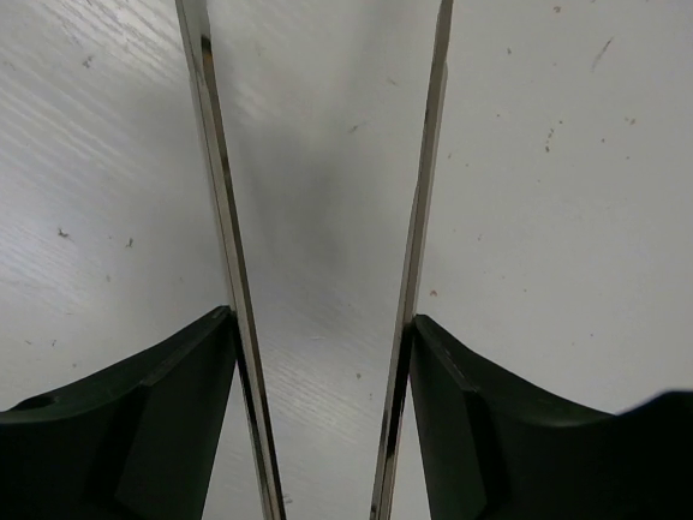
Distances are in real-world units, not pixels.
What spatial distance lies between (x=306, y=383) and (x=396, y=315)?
0.060 m

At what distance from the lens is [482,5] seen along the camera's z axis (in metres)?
0.213

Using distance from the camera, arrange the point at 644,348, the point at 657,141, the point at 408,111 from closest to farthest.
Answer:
the point at 408,111, the point at 657,141, the point at 644,348

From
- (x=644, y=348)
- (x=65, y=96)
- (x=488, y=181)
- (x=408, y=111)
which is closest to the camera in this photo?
(x=65, y=96)

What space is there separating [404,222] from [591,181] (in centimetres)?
11.2

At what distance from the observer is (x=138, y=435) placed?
7.8cm

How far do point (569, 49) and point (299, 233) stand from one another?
0.160 meters

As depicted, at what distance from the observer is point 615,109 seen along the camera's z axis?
251 mm

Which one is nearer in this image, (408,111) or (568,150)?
(408,111)

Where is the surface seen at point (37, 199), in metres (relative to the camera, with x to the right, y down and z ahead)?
(-0.123, -0.024, 0.185)

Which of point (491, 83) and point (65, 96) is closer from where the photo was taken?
point (65, 96)

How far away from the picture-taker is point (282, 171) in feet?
0.691

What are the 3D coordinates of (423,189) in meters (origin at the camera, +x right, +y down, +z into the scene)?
(0.038, -0.035, 0.233)

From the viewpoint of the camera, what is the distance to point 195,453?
10.7cm

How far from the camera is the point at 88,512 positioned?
0.066m

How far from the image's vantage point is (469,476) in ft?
0.245

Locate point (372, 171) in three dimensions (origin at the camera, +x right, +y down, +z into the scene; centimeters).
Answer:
(1.2, -4.2, 22.3)

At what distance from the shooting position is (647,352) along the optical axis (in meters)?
0.320

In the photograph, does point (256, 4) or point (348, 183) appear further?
point (348, 183)

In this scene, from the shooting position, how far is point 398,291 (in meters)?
0.248

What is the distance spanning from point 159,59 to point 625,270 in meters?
0.280

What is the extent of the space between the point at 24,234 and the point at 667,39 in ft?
1.050

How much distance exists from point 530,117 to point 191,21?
163mm
